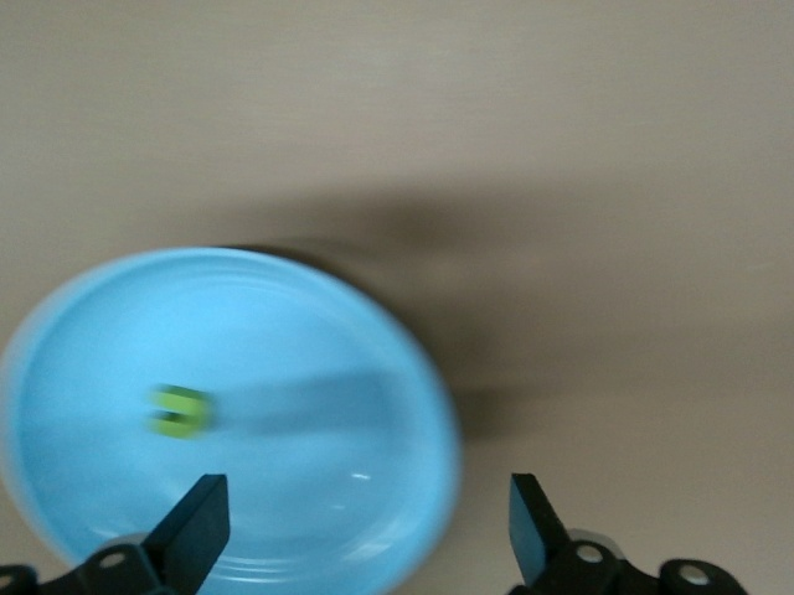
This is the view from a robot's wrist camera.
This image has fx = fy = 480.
Query: Tell me how much farther the gripper must advance to line up with the blue plate @ (323, 360). (Unit: cm) Round it.
Result: 6cm
Query: Suppose you drive the end effector forward by 9.9cm. Would you still come up short of the small green letter @ (181, 412)? (Y/N)
Result: N
Query: What planar move lines the claw up with the small green letter @ (181, 412), no forward motion in cm? Round it.
Result: 9cm to the left, then 0cm up
Query: Does the blue plate @ (323, 360) sit on the left-hand side of the gripper in this picture? (Y/N)
Result: Y
